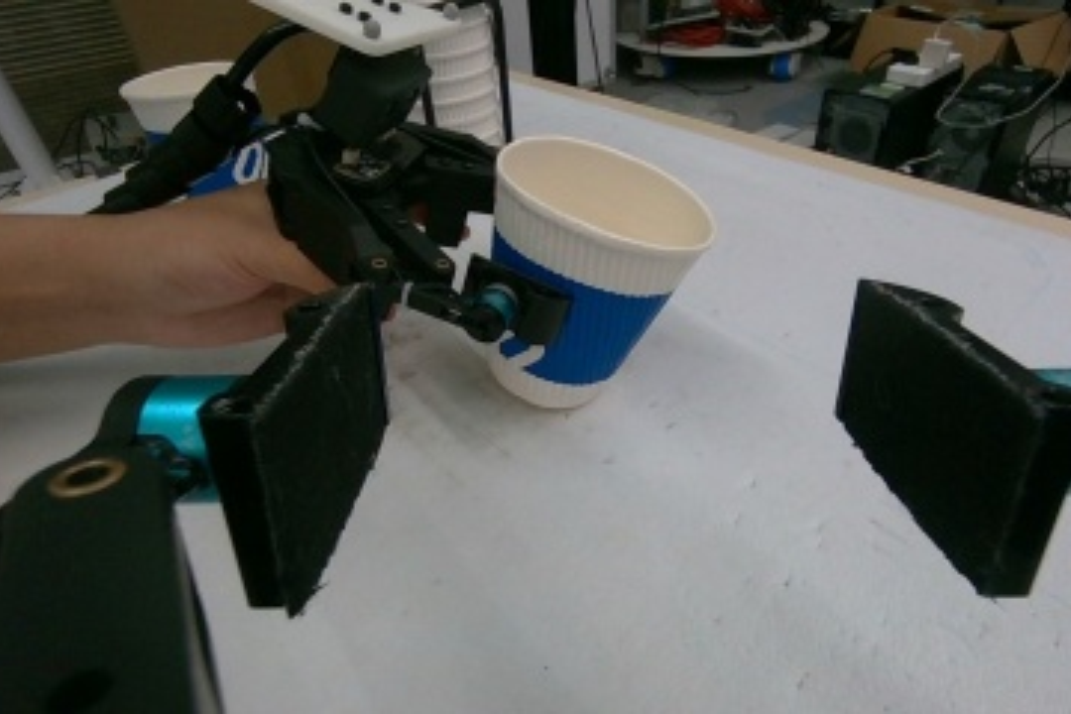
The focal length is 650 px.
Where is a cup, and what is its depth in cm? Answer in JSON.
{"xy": [599, 239], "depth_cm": 21.9}
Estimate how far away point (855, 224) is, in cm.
40.0
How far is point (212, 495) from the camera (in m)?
0.078
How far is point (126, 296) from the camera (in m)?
0.254
